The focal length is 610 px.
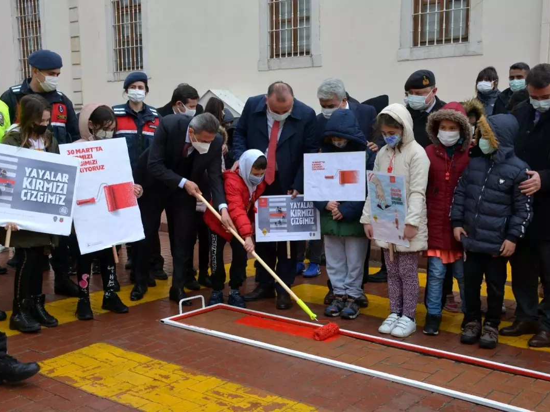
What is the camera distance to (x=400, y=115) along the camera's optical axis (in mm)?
5048

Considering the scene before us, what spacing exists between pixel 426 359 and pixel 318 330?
883mm

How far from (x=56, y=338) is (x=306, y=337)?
2.10 metres

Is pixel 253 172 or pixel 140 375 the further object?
pixel 253 172

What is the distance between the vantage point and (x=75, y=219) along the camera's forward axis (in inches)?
209

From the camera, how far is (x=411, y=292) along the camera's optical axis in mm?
5228

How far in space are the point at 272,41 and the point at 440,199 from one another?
8.42 meters

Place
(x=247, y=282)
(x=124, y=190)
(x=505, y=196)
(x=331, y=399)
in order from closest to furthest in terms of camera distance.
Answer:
(x=331, y=399)
(x=505, y=196)
(x=124, y=190)
(x=247, y=282)

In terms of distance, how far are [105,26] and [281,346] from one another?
13.2m

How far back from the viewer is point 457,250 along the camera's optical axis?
16.8ft

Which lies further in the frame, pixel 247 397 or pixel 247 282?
pixel 247 282

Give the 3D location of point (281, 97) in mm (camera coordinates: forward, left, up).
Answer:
(5688, -63, 1018)

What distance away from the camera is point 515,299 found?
5.46m

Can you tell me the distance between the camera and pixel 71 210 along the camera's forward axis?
5.11m

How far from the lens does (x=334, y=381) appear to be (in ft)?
13.5

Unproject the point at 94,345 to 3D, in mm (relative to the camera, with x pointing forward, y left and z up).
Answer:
(4906, 1457, -1131)

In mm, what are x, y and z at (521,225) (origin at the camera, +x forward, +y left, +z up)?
(4699, -1895, -149)

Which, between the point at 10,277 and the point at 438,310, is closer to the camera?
the point at 438,310

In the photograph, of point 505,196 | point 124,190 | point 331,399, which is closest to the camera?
point 331,399

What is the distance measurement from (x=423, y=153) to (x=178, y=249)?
2.59m

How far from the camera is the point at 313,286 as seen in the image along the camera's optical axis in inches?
273

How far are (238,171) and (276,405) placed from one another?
8.65ft

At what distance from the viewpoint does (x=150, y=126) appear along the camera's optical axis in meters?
6.81
